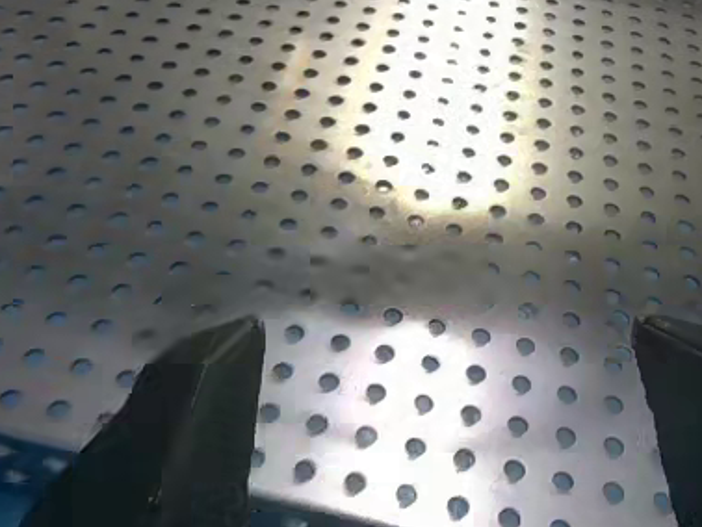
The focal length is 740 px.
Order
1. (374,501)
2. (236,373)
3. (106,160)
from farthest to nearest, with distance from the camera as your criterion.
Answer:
(106,160)
(374,501)
(236,373)

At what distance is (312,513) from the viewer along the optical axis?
0.17 m

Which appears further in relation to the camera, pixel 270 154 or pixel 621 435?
pixel 270 154

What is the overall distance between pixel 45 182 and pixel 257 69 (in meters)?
0.10

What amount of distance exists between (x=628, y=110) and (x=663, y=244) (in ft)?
0.26

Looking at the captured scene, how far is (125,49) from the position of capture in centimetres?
31.5

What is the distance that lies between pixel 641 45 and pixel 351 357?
235mm

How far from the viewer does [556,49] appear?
1.136 feet

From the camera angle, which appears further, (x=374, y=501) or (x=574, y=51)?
(x=574, y=51)

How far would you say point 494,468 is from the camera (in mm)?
206

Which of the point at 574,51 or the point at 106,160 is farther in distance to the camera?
the point at 574,51

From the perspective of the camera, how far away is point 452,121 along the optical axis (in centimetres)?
30.6

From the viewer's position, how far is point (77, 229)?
24.9 cm

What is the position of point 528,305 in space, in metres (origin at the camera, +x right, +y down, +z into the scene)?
(0.060, 0.015, 0.245)

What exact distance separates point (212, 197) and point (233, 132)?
0.04 meters

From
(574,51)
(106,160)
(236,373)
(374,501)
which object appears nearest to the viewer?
(236,373)

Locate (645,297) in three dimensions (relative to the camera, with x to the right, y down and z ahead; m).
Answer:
(0.103, 0.012, 0.250)

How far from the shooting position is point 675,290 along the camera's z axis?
25.3cm

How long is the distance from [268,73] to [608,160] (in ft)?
0.48

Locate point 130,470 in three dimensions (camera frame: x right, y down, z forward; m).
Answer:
(-0.021, 0.020, 0.068)

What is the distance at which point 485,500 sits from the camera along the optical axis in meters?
0.20

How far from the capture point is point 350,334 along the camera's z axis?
0.759 ft

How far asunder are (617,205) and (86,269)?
0.643 ft
